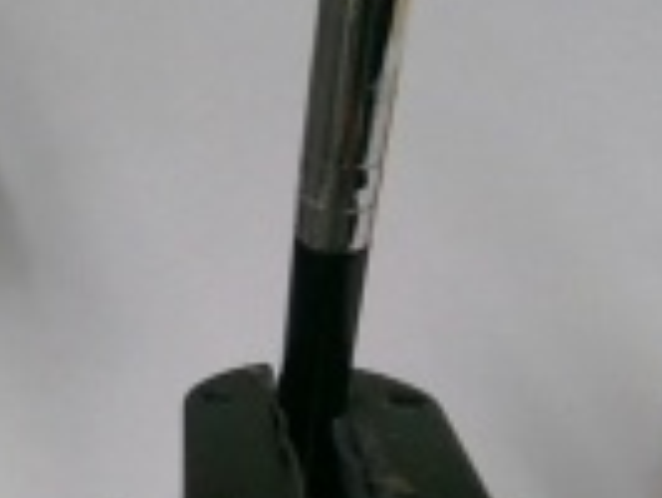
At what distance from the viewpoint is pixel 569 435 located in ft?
0.968

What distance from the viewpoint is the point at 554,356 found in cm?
31.3

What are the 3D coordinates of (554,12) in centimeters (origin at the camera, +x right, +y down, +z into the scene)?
(7.9, -8.4, 41.8)

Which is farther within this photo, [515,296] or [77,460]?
[515,296]

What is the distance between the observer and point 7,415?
308mm

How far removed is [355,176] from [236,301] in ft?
0.818

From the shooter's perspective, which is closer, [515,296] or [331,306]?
[331,306]

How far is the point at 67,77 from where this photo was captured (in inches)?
16.28

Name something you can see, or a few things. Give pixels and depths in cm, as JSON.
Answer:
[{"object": "thin black brush", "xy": [345, 97], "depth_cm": 8.3}]

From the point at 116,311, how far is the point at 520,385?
123mm

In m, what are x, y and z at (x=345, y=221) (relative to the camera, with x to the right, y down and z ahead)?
(0.001, -0.002, 0.088)

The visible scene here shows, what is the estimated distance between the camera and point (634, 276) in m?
0.331

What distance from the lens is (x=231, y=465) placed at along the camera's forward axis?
8.6 cm

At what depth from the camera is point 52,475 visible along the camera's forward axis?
293 millimetres

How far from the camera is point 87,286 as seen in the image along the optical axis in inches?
13.40

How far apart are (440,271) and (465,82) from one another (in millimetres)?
88

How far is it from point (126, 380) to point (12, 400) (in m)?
0.035
